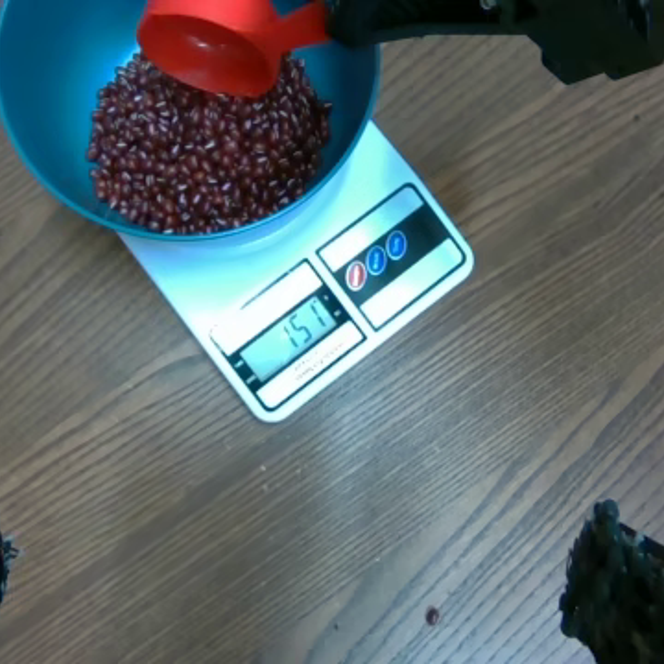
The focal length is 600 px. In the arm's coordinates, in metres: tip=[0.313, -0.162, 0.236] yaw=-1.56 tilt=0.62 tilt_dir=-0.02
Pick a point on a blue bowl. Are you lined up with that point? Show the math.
Blue bowl: at (45, 130)
Going straight down, the gripper lands at: (286, 463)
Error right in the picture: about -0.117 m
Error up in the picture: about 0.157 m
Picture right, in the arm's axes = (cos(yaw), sin(yaw)) = (cos(-1.56), sin(-1.56)) = (0.011, -1.000)
Picture up, in the arm's axes = (-sin(yaw), cos(yaw)) = (1.000, 0.011)
Move = error right * picture right + error up * picture up = -0.117 * (0.011, -1.000) + 0.157 * (1.000, 0.011) = (0.156, 0.119) m
New position = tip + move = (0.313, -0.162) + (0.156, 0.119) = (0.469, -0.043) m
Distance to move = sqrt(0.156^2 + 0.119^2) = 0.196 m
Lined up (within 0.02 m)? 0.196 >= 0.02, so no
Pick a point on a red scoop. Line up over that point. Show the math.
Red scoop: at (211, 48)
Going straight down, the gripper lands at: (286, 463)
Error right in the picture: about -0.036 m
Error up in the picture: about 0.181 m
Picture right, in the arm's axes = (cos(yaw), sin(yaw)) = (cos(-1.56), sin(-1.56)) = (0.011, -1.000)
Picture up, in the arm's axes = (-sin(yaw), cos(yaw)) = (1.000, 0.011)
Move = error right * picture right + error up * picture up = -0.036 * (0.011, -1.000) + 0.181 * (1.000, 0.011) = (0.181, 0.038) m
New position = tip + move = (0.313, -0.162) + (0.181, 0.038) = (0.494, -0.124) m
Distance to move = sqrt(0.181^2 + 0.038^2) = 0.185 m
Lined up before the move (within 0.02 m)? 0.185 >= 0.02, so no
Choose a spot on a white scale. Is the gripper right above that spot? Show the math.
White scale: at (314, 323)
Going straight down, the gripper lands at: (286, 463)
Error right in the picture: about 0.014 m
Error up in the picture: about 0.077 m
Picture right, in the arm's axes = (cos(yaw), sin(yaw)) = (cos(-1.56), sin(-1.56)) = (0.011, -1.000)
Picture up, in the arm's axes = (-sin(yaw), cos(yaw)) = (1.000, 0.011)
Move = error right * picture right + error up * picture up = 0.014 * (0.011, -1.000) + 0.077 * (1.000, 0.011) = (0.077, -0.013) m
New position = tip + move = (0.313, -0.162) + (0.077, -0.013) = (0.390, -0.175) m
Distance to move = sqrt(0.077^2 + (-0.013)^2) = 0.078 m
Lined up (within 0.02 m)? 0.078 >= 0.02, so no
